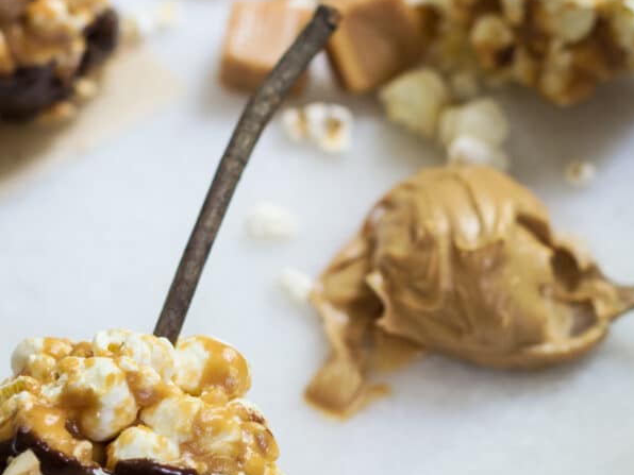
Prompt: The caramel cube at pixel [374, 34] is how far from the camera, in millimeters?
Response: 468 millimeters

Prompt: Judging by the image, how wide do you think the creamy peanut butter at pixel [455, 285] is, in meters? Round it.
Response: 0.05 meters

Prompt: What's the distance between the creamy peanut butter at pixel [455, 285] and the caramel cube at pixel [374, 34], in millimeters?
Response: 90 millimeters

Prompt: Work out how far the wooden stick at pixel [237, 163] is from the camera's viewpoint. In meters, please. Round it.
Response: 0.38 meters

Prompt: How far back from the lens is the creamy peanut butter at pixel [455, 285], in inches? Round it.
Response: 16 inches

